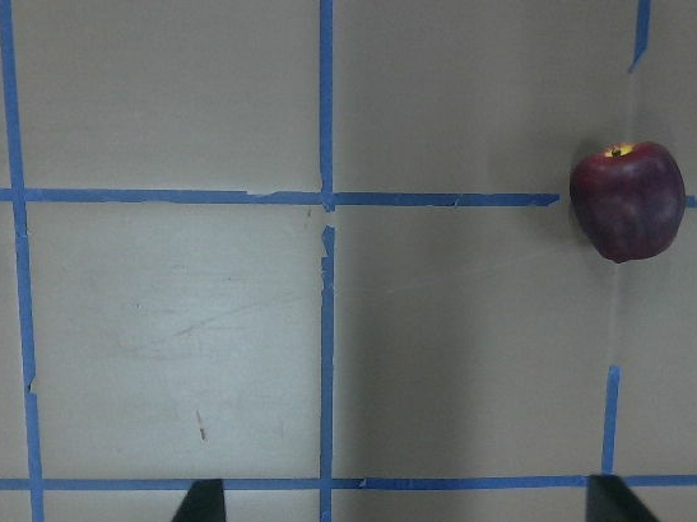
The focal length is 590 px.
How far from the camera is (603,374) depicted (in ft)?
1.600

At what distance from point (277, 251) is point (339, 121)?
11.2 centimetres

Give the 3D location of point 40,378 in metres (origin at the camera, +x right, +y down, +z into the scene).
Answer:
(-0.250, 0.096, 0.479)

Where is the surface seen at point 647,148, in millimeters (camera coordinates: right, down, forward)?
(211, -80, 417)

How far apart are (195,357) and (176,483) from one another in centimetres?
11.0

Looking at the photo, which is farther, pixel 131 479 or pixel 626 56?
pixel 131 479

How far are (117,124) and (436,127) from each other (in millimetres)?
245

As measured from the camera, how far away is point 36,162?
459mm

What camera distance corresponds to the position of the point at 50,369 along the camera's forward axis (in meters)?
0.478

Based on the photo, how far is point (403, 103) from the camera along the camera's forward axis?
45.9 centimetres

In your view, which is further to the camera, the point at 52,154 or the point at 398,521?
the point at 398,521

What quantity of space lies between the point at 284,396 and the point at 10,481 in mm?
239

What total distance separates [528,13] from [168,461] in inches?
18.03

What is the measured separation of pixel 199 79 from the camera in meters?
0.454

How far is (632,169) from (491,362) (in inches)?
7.21

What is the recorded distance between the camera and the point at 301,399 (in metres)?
0.485

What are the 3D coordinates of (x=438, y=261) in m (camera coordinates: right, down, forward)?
(0.073, 0.001, 0.474)

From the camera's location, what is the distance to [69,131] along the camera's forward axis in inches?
18.00

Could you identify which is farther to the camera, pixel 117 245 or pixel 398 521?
pixel 398 521

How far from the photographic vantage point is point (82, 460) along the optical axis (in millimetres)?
488

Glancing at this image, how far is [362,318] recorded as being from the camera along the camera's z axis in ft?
1.570
